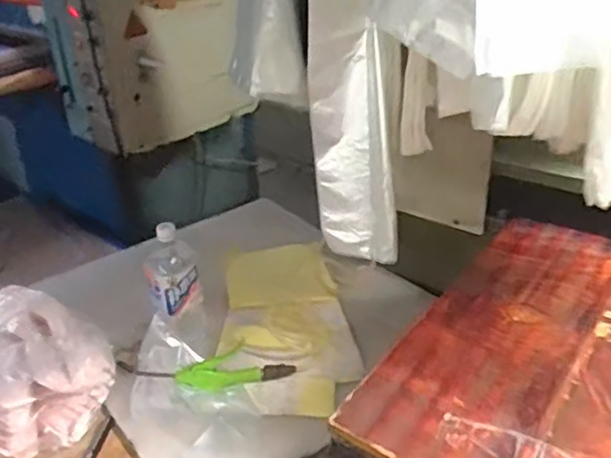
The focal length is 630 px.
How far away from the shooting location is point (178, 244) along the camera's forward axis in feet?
3.36

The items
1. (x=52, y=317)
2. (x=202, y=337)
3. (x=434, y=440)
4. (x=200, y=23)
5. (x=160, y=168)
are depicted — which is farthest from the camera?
(x=160, y=168)

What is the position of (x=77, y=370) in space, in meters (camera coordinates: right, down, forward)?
(-0.335, 0.208, 0.913)

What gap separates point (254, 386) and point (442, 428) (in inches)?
14.57

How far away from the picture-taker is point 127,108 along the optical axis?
1.62 m

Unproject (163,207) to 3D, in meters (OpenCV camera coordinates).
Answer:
(-0.470, -0.070, 2.045)

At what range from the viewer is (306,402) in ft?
3.10

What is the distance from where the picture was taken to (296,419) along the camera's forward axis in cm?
92.4

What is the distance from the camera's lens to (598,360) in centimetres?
72.8

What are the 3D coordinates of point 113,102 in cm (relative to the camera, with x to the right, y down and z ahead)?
(-49.9, -32.8, 158.6)

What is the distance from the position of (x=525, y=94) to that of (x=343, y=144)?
0.915 ft

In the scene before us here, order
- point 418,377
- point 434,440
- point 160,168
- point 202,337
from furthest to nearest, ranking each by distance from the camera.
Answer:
1. point 160,168
2. point 202,337
3. point 418,377
4. point 434,440

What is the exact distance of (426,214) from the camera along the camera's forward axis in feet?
3.56

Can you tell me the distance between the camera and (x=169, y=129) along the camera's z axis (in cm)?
170.8

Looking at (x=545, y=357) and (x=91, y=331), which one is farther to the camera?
(x=91, y=331)

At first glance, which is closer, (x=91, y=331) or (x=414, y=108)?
(x=414, y=108)

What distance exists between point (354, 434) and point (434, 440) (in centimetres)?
7.9

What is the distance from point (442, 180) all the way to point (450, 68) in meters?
0.47

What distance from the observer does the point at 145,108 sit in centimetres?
163.5

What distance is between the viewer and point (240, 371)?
3.161ft

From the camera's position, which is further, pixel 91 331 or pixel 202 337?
pixel 202 337

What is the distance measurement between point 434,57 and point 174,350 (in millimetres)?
612

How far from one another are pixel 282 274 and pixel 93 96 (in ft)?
2.64
